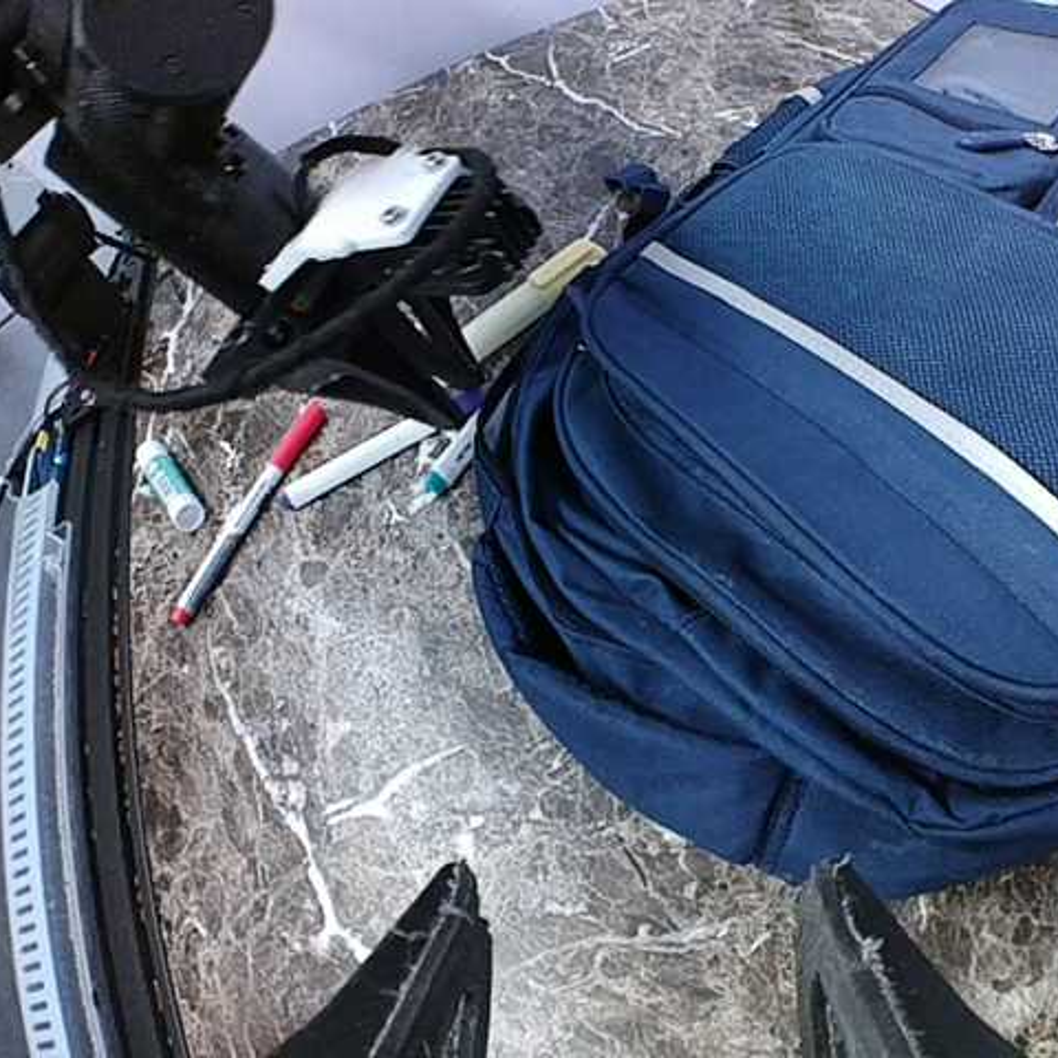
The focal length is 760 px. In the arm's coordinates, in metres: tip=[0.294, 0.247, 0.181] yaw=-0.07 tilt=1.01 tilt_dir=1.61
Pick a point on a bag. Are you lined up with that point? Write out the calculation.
Bag: pixel (948, 441)
Going straight down, the gripper lands at: (731, 931)
Gap right in the picture ≈ 0.077 m
Gap up in the picture ≈ 0.125 m
Picture right, in the arm's axes = (cos(yaw), sin(yaw)) = (cos(-0.07), sin(-0.07)) = (0.998, -0.070)
Picture up, in the arm's axes = (-sin(yaw), cos(yaw)) = (0.070, 0.998)
Move = gap right × picture right + gap up × picture up = 0.077 × (0.998, -0.070) + 0.125 × (0.070, 0.998) = (0.086, 0.119) m
Target = tip + move = (0.294, 0.247) + (0.086, 0.119) = (0.380, 0.366) m
Distance to move = √(0.086² + 0.119²) = 0.147 m
Lined up (within 0.02 m)? 0.147 ≥ 0.02, so no
